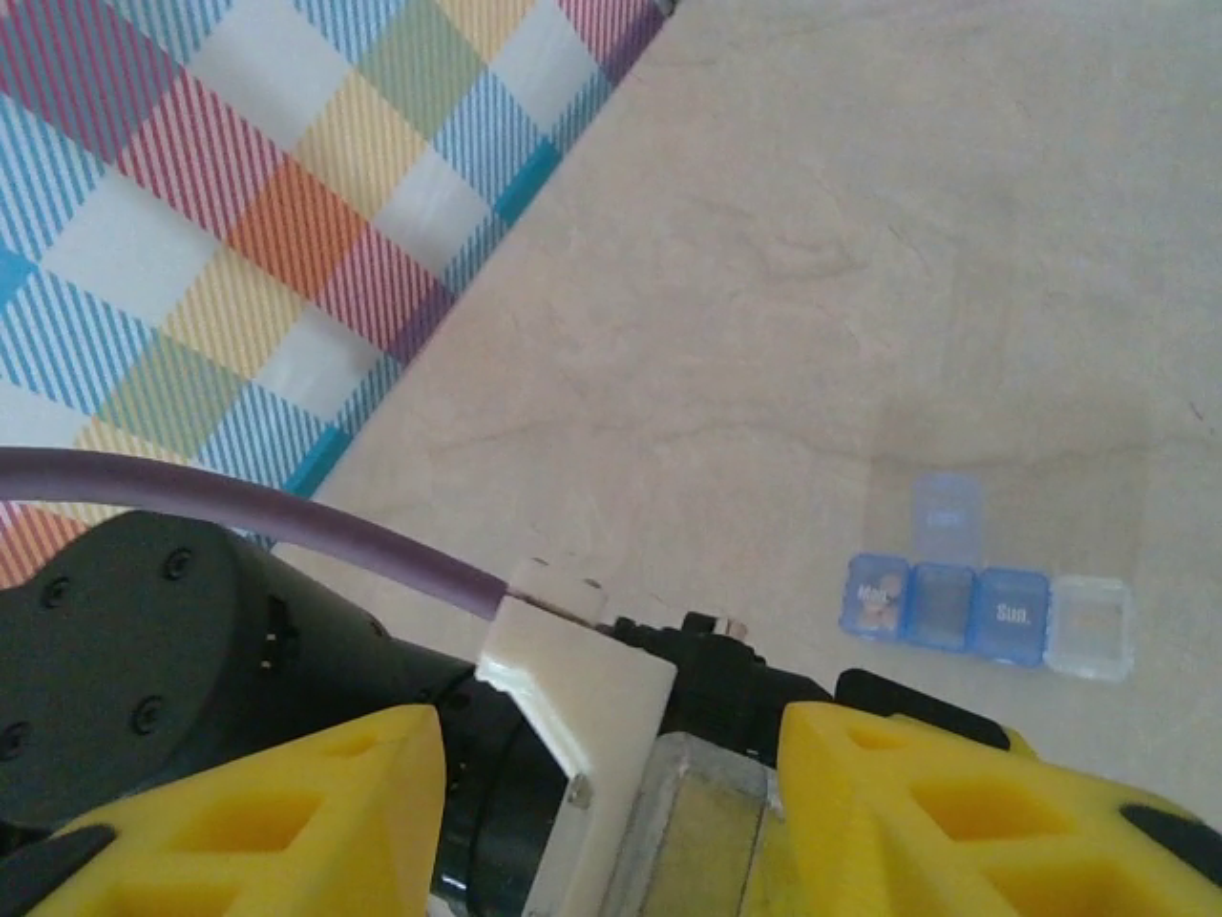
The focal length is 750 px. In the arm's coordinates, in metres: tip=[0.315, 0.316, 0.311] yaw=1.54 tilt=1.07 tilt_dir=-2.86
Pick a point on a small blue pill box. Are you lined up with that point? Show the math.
Small blue pill box: pixel (1007, 629)
Where the gripper would land if lowered vertically: (661, 759)
Gap right in the image ≈ 0.041 m
Gap up in the image ≈ 0.082 m
Image right, in the arm's axes = (cos(yaw), sin(yaw)) = (cos(1.54), sin(1.54)) = (0.031, 1.000)
Image up, in the arm's axes = (-sin(yaw), cos(yaw)) = (-1.000, 0.031)
Move = gap right * image right + gap up * image up = 0.041 * (0.031, 1.000) + 0.082 * (-1.000, 0.031) = (-0.081, 0.044) m
Goal = tip + move = (0.315, 0.316) + (-0.081, 0.044) = (0.234, 0.360) m
Length of the move = sqrt((-0.081)^2 + 0.044^2) = 0.092 m
Lined up (within 0.02 m)? 0.092 >= 0.02, so no
